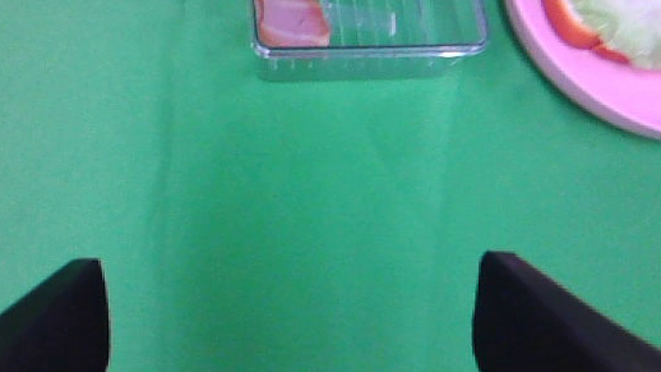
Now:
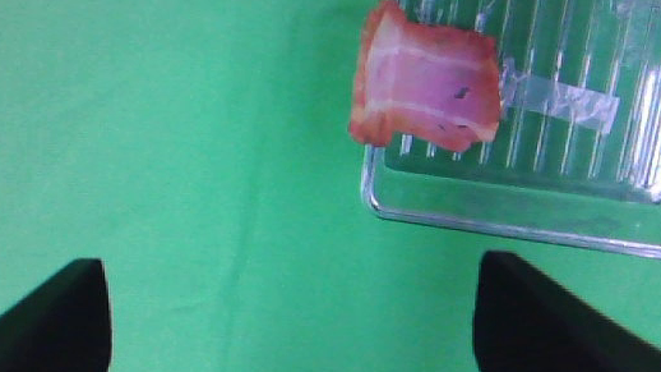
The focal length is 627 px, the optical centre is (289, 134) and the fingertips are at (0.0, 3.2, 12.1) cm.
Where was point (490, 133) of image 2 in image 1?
[326, 39]
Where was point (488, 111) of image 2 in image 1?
[321, 26]
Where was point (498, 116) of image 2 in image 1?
[328, 29]
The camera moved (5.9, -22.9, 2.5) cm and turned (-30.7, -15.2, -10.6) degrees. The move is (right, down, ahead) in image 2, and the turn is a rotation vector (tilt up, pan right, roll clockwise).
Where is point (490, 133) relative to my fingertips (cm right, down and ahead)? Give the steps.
Match in image 1: (326, 39)
Lens distortion: small
With the camera's turn undone = (326, 39) rotated by (30.7, 15.2, 10.6) degrees = (603, -370)
Disparity in y = -370 - 133 = -503 px
Pixels from centre = -370 - 134 = -504 px
Depth = (focal length × move down - pixels from centre × move ahead) / disparity = (627 × (-22.9) - (-504) × 2.5) / (-503) = (-14358.3 - (-1260)) / (-503) = -13098.3 / (-503) = 26.0 cm
Right of the camera = (x - centre x) × depth / focal length = (490 - 289) × 26.0 / 627 = 8.3 cm
Down from the camera = (y - centre y) × depth / focal length = (133 - 134) × 26.0 / 627 = 0.0 cm
From the fingertips = (right, down, depth) - fingertips = (8.3, 0.0, 26.0) - (0.0, 3.2, 12.1) = (8.3, -3.2, 13.9) cm
Between the fingers? no
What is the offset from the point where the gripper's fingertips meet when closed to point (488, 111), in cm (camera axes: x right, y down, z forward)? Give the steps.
Match in image 1: (321, 26)
Lens distortion: small
With the camera's turn undone = (321, 26) rotated by (30.7, 15.2, 10.6) degrees = (602, -393)
Disparity in y = -393 - 111 = -504 px
Pixels from centre = -393 - 134 = -527 px
Depth = (focal length × move down - pixels from centre × move ahead) / disparity = (627 × (-22.9) - (-527) × 2.5) / (-504) = (-14358.3 - (-1317.5)) / (-504) = -13040.8 / (-504) = 25.9 cm
Right of the camera = (x - centre x) × depth / focal length = (488 - 289) × 25.9 / 627 = 8.2 cm
Down from the camera = (y - centre y) × depth / focal length = (111 - 134) × 25.9 / 627 = -1.0 cm
From the fingertips = (right, down, depth) - fingertips = (8.2, -1.0, 25.9) - (0.0, 3.2, 12.1) = (8.2, -4.2, 13.8) cm
Between the fingers? no
